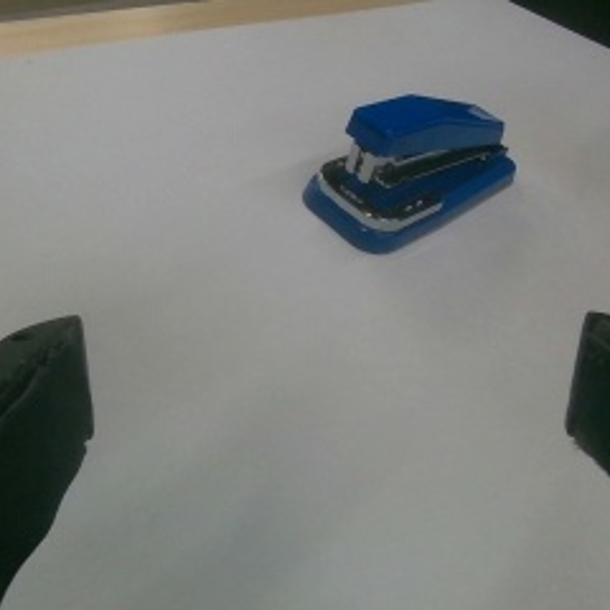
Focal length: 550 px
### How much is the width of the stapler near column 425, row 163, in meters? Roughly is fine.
0.07

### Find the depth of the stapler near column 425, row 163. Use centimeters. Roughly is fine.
28

